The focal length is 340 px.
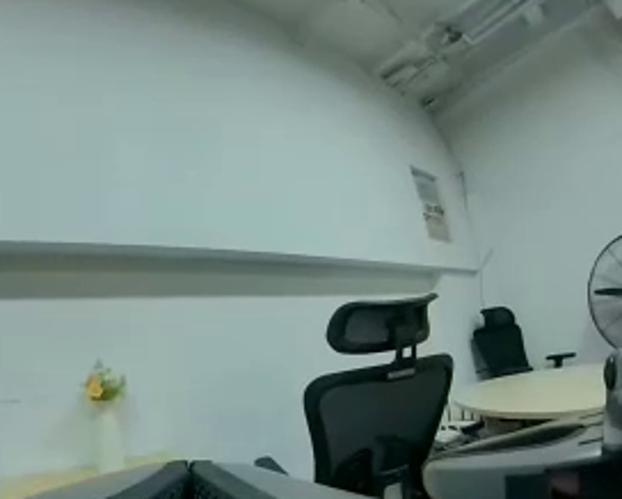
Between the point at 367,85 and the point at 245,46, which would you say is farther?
the point at 367,85

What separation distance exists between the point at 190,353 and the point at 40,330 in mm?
582

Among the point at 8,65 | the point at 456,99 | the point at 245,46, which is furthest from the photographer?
the point at 456,99

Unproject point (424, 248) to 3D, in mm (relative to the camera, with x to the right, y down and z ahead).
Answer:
(788, -15, 2523)

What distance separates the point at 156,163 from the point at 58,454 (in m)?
1.122

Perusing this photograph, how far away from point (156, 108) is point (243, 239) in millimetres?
662

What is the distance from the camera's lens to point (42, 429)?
772 mm

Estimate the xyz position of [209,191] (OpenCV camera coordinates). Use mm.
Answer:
(-396, -243, 1352)

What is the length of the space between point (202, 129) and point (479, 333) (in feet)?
8.507

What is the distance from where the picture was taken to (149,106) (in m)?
1.285

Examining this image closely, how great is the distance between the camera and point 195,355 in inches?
49.31

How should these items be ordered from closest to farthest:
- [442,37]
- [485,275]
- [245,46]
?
[245,46], [442,37], [485,275]

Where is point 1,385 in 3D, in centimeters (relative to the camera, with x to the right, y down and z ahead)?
(-93.9, 42.2, 72.4)

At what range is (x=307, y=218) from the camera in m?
1.723

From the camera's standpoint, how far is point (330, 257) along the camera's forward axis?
5.750 feet

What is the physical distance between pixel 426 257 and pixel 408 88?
1773 millimetres

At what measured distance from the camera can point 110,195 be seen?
3.423ft

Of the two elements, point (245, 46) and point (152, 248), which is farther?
point (245, 46)

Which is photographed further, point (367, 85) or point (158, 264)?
point (367, 85)

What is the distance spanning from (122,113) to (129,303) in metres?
0.758

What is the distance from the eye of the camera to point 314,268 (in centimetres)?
189.1

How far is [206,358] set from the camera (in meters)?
1.284

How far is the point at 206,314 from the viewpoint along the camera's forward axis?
135.0 centimetres
